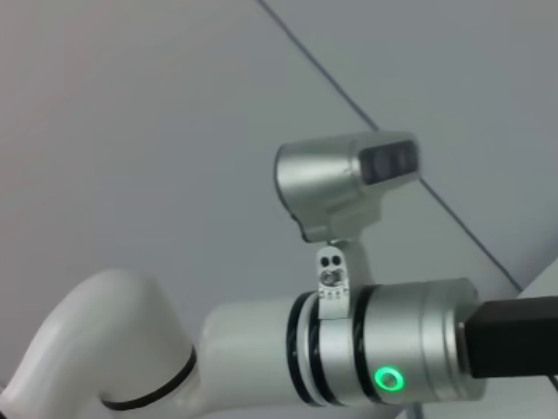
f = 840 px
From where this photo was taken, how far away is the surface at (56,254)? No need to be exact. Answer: Roughly 73cm.
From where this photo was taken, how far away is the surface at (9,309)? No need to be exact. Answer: Roughly 73cm.
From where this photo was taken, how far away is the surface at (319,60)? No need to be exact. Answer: Roughly 74cm.
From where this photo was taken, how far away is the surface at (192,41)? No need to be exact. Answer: Roughly 72cm.
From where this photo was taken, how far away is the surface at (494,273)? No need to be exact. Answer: Roughly 81cm.
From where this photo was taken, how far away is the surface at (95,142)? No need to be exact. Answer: Roughly 72cm.
